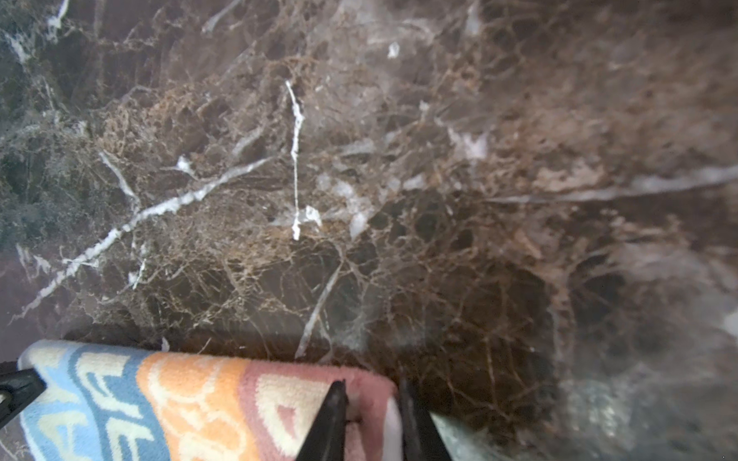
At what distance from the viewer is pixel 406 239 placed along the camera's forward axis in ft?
0.309

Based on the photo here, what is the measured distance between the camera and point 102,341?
0.170 meters

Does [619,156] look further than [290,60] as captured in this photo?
No

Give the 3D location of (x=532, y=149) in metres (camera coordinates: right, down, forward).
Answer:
(0.046, -0.021, 0.078)

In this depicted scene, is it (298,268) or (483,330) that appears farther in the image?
(298,268)

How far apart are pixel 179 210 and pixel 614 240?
0.547 feet

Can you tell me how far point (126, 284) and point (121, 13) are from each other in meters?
0.127

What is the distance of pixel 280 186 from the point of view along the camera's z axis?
11.1 cm

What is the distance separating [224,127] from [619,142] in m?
0.134

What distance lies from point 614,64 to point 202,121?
0.143 meters

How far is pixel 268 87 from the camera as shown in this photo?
4.29 inches

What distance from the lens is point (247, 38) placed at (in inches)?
4.34

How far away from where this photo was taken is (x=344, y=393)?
0.279 ft

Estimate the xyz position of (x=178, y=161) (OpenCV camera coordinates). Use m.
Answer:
(-0.088, -0.030, 0.131)

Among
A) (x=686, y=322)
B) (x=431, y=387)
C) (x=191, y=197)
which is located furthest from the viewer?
(x=191, y=197)

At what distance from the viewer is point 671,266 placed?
0.228 feet

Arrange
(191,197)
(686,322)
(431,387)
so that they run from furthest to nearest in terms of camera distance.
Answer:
(191,197)
(431,387)
(686,322)

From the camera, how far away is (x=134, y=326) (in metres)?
0.156

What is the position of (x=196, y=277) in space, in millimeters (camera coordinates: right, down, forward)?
(-82, 21, 133)

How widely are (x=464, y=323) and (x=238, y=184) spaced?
102 millimetres

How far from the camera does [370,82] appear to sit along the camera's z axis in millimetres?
94

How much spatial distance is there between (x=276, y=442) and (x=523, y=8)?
157 mm

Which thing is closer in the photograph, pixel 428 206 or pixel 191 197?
pixel 428 206
